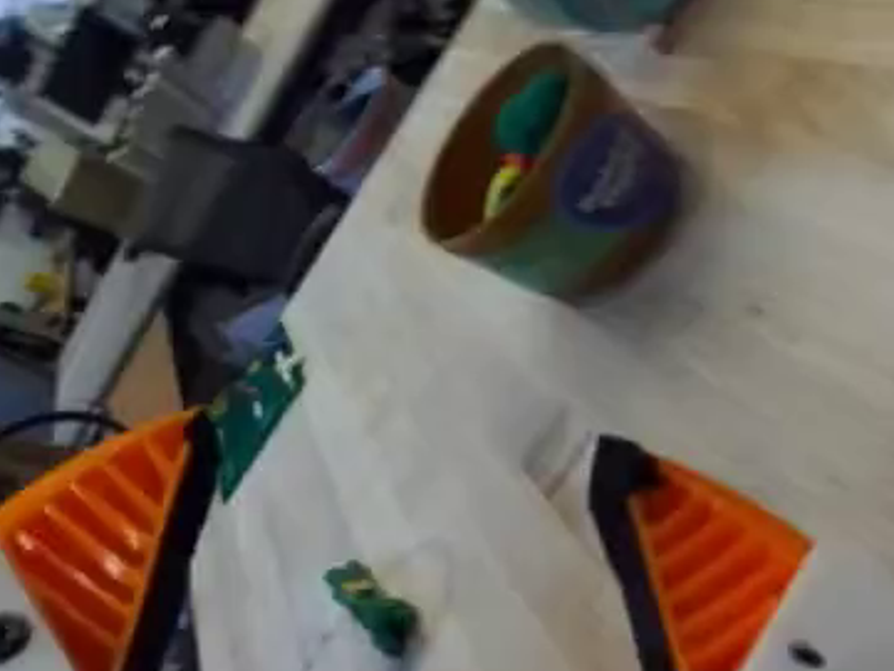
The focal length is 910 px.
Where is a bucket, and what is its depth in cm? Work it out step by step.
Location: (583, 224)
Opposite edges: (476, 262), (632, 106)
Size in pixels = sqrt((632 - 476)**2 + (262 - 106)**2) = 221 px
Physical size ~ 12.0 cm
Distance = focal length * physical size / size in pixels = 910 * 12.0 / 221 = 49.4 cm
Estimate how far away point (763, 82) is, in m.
0.510
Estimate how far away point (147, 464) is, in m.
0.180
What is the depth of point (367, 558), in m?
0.652
